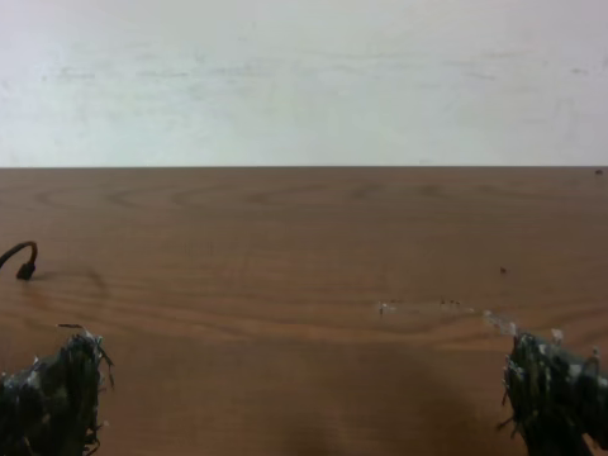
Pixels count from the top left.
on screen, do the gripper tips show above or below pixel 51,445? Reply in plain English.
In the 2D image, the gripper tips are above pixel 51,445.
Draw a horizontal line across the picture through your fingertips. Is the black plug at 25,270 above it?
Yes.
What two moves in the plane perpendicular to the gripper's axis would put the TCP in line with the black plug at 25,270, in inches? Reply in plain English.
The alignment correction needed for the black plug at 25,270 in the gripper's own frame is 10.8 in left and 5.5 in down.
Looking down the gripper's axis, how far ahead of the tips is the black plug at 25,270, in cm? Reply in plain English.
For the fingertips to be even with the black plug at 25,270, the arm must advance 28.3 cm.
